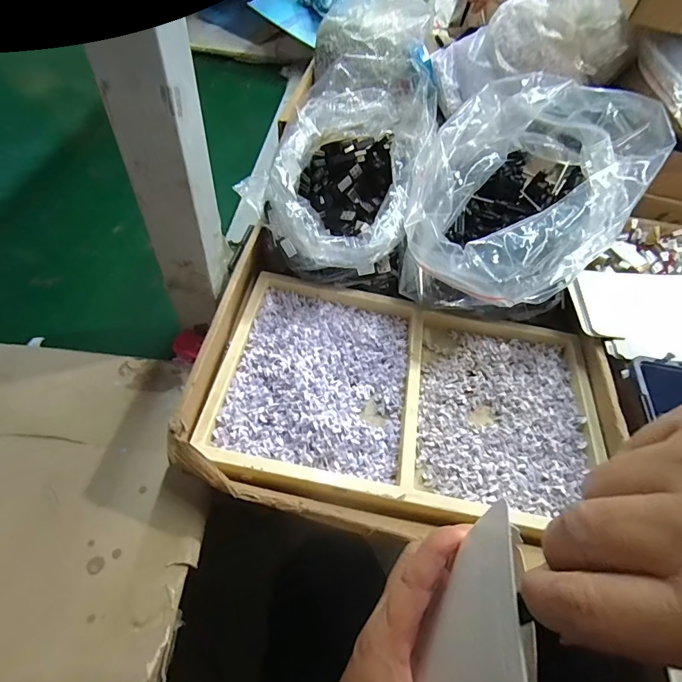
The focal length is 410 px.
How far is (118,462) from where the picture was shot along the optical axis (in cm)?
31.8

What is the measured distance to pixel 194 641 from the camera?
73.9 cm

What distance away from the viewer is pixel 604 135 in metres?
0.375

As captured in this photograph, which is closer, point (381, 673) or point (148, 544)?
point (381, 673)

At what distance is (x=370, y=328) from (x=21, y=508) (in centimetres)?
30.6

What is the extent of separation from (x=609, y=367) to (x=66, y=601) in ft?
1.450

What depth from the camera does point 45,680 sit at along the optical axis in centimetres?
24.3

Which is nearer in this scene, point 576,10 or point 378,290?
point 378,290

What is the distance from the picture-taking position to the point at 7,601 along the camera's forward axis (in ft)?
0.858

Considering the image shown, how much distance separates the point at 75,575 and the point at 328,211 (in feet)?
1.279

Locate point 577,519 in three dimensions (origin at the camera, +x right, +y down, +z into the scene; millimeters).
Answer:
(72, 55, 125)

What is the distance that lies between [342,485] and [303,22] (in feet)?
2.668

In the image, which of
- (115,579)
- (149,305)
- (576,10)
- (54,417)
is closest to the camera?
(115,579)

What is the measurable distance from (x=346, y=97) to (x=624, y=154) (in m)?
0.256

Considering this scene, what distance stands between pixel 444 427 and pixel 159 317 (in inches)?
11.25

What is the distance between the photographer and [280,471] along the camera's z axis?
298mm

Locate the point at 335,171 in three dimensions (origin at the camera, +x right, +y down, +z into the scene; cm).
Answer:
(-0.6, -19.1, 46.2)

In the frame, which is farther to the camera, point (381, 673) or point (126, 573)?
point (126, 573)

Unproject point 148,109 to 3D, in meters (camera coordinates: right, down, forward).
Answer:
(-0.107, -0.128, 0.226)

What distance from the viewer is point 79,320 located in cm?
39.1

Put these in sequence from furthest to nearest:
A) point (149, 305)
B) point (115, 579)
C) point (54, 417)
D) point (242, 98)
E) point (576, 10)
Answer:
point (242, 98) → point (576, 10) → point (149, 305) → point (54, 417) → point (115, 579)

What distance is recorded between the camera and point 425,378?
37.3 centimetres

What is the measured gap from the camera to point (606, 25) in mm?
500
